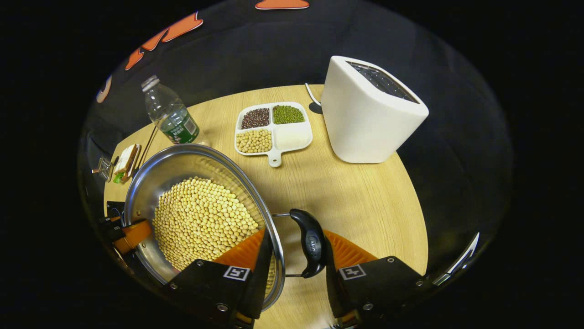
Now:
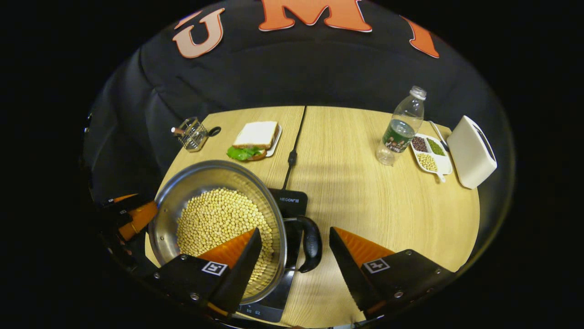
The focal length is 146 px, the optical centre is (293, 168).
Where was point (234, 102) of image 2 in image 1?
[190, 95]
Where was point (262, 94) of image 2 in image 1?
[218, 81]
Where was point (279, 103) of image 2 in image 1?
[236, 87]
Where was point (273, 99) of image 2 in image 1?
[230, 85]
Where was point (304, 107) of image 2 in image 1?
[262, 87]
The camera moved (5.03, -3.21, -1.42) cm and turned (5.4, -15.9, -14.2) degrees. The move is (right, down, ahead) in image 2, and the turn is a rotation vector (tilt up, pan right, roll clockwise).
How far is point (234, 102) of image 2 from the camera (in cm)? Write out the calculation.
Same point in image 1: (190, 95)
Lens distortion: too large to triangulate
Estimated depth ~ 45.4 cm
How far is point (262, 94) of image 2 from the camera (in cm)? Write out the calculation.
Same point in image 1: (218, 81)
Lens distortion: too large to triangulate
Estimated depth ~ 43.5 cm
